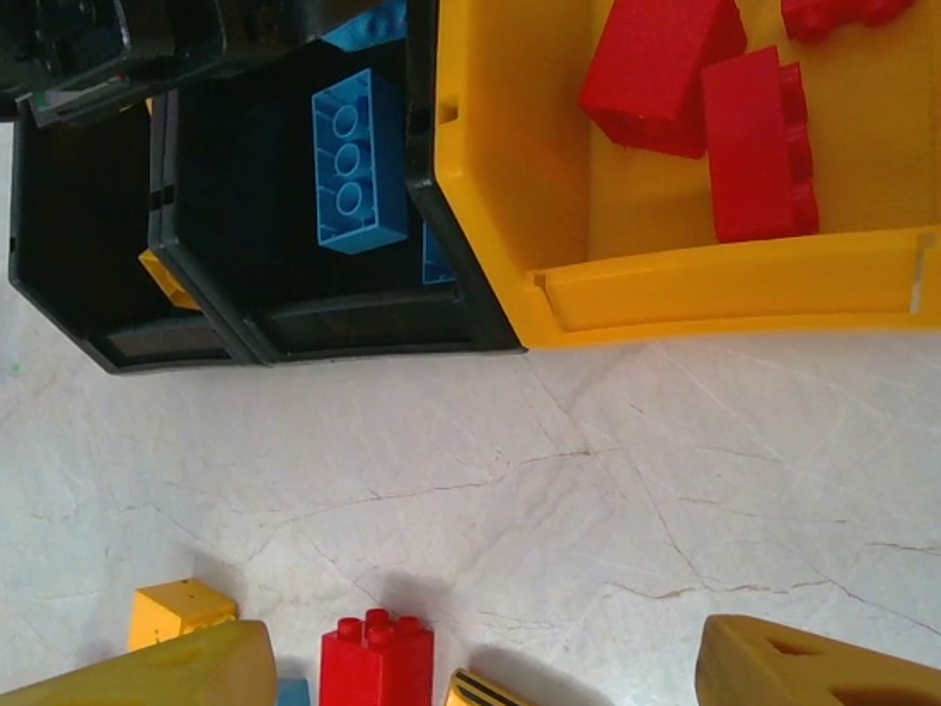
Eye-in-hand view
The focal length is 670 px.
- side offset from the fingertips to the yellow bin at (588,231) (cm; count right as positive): +3.6
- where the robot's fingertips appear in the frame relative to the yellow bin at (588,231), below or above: below
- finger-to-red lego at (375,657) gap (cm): 16.2
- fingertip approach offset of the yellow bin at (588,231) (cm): 15.6
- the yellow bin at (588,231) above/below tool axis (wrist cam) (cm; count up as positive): +2.6
